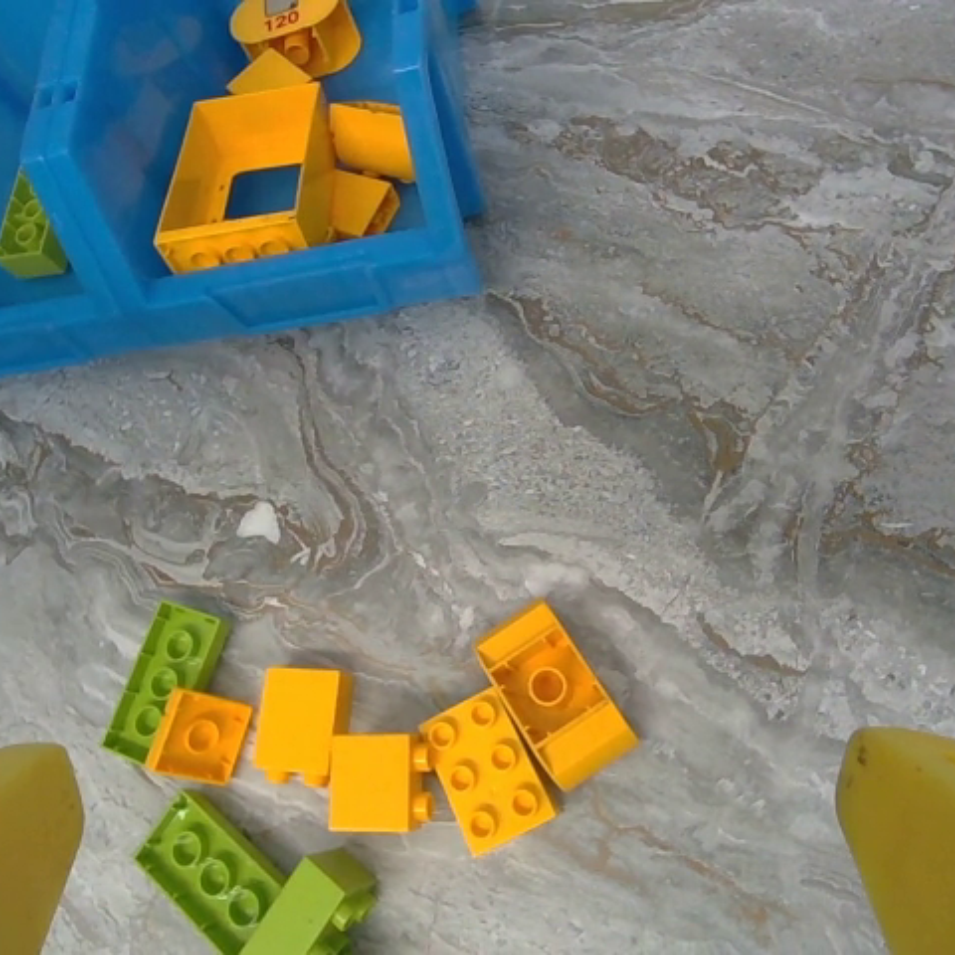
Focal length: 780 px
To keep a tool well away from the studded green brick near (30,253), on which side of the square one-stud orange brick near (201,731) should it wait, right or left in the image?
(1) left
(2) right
(2) right
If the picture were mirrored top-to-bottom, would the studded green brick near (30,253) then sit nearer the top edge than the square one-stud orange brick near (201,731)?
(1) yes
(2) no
(2) no
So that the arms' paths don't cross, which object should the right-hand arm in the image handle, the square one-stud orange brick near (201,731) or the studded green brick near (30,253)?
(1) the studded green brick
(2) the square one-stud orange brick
(2) the square one-stud orange brick
